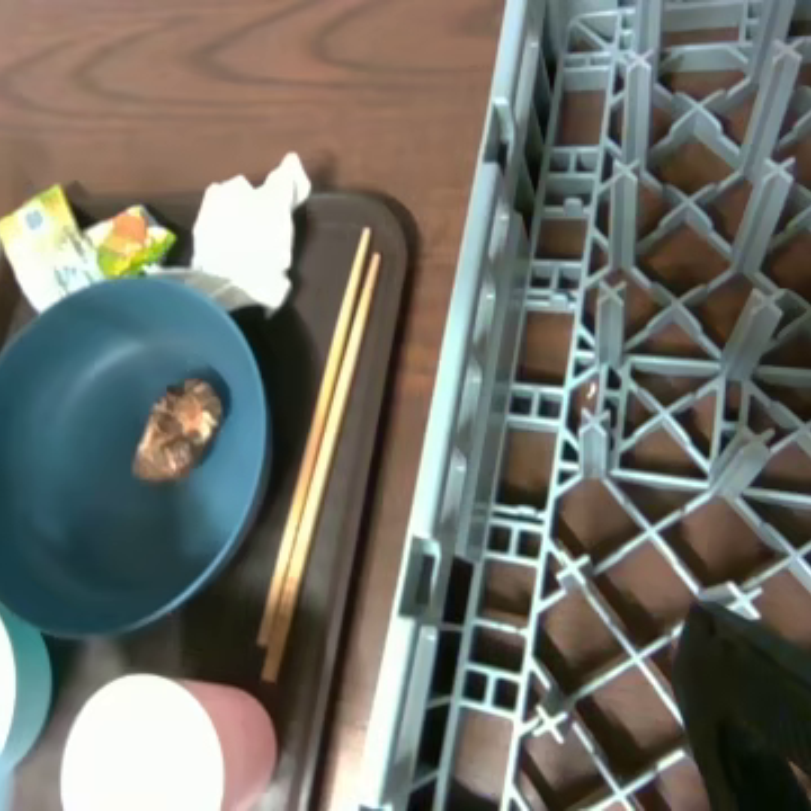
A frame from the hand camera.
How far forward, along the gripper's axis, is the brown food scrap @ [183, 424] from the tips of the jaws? Around 30.0 cm
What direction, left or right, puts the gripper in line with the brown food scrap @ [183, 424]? Left
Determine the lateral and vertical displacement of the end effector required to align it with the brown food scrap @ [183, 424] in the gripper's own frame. Left: 7.0 cm, then down: 11.3 cm
